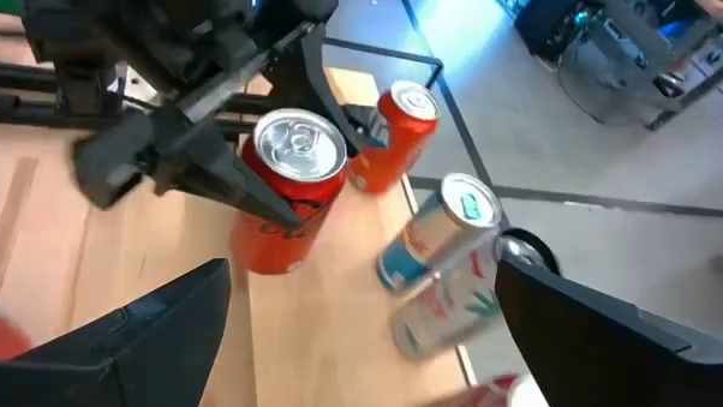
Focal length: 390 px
Query: From the camera's view, is it untrue that the silver can located at 454,310 is not to the right of the red cola can located at 294,149?
Result: Yes.
Query: Would pulling the red cola can located at 294,149 toward the silver can located at 454,310 mean dragging it to the left in the image?
Result: No.
Query: If rows were numbered upward starting from the bottom edge, which of the silver can located at 454,310 or the red cola can located at 294,149 would be in a higher-numbered row?
Result: The red cola can.
